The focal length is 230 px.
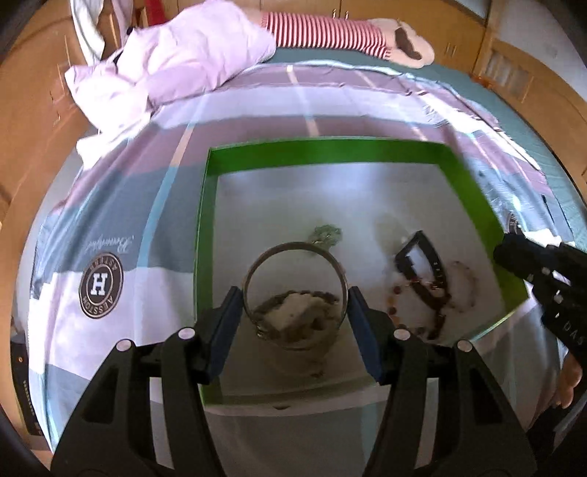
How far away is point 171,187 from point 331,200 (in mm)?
198

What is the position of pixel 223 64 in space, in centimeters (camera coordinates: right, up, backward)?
(-15.9, 38.4, -39.2)

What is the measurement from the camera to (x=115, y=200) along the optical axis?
0.797 ft

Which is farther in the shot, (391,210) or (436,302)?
(391,210)

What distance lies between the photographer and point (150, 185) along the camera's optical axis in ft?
0.839

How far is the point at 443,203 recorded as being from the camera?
243mm

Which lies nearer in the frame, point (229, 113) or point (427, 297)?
point (427, 297)

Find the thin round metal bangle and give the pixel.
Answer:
(295, 288)

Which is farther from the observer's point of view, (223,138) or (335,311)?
(223,138)

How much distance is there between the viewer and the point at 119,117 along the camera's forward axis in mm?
278

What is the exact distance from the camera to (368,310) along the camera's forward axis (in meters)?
0.093

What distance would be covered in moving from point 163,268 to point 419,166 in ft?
1.032

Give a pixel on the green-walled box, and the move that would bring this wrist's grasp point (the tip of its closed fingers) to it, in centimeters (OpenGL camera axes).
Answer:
(203, 235), offset (-6.3, 3.3, -1.9)

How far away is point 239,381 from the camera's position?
146 mm

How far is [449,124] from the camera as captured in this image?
34.5 centimetres

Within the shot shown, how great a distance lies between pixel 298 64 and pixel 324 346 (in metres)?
0.649

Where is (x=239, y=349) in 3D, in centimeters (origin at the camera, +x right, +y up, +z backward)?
(-4.2, -9.3, -15.9)

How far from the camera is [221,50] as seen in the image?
0.376m

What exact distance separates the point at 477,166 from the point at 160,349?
484 mm
